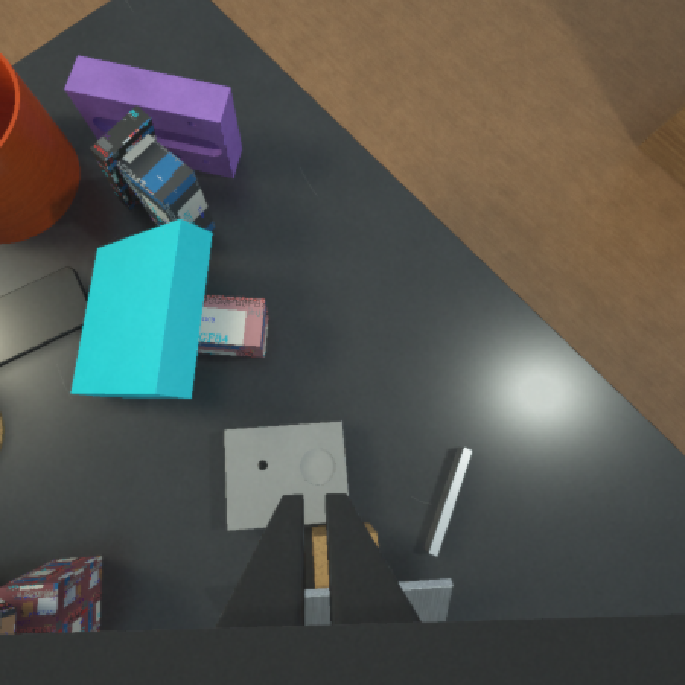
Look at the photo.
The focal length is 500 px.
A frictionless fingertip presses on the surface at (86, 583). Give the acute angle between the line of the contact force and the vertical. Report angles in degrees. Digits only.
90
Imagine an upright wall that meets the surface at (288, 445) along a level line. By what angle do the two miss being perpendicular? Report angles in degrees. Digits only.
0
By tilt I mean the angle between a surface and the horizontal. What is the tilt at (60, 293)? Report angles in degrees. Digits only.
0
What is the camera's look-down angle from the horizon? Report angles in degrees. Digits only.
78
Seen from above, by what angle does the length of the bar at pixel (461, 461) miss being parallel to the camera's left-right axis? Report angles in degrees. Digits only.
68
